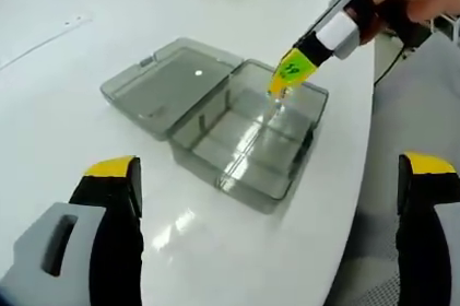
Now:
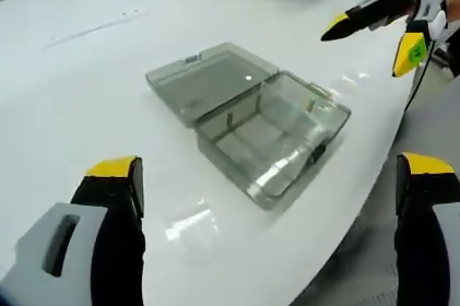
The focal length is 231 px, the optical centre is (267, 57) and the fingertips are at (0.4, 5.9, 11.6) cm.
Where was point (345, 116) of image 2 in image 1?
[324, 98]
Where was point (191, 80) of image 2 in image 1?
[150, 85]
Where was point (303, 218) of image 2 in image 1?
[306, 214]
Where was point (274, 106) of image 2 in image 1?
[244, 99]
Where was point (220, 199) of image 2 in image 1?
[209, 210]
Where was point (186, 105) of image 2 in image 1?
[150, 114]
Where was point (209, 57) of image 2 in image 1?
[164, 56]
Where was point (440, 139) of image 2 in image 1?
[420, 114]
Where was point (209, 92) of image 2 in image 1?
[171, 95]
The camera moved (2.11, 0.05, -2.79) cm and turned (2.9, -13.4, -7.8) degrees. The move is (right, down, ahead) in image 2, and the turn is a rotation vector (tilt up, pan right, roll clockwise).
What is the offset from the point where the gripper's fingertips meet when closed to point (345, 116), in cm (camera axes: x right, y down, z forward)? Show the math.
Same point in image 1: (324, 98)
Lens distortion: too large to triangulate
Depth by eye ≈ 27.3 cm
Right of the camera ≈ 9.9 cm
Down from the camera ≈ 7.4 cm
From the fingertips = (right, down, depth) − fingertips = (9.9, 7.4, 27.3) − (0.4, 5.9, 11.6) = (9.5, 1.5, 15.7) cm
Would closing now pinch that exact spot? no
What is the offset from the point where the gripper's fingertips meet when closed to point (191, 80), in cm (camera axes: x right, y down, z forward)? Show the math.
Same point in image 1: (150, 85)
Lens distortion: too large to triangulate
Depth by eye ≈ 30.4 cm
Right of the camera ≈ -10.4 cm
Down from the camera ≈ 3.1 cm
From the fingertips = (right, down, depth) − fingertips = (-10.4, 3.1, 30.4) − (0.4, 5.9, 11.6) = (-10.8, -2.8, 18.8) cm
Would closing now pinch that exact spot? no
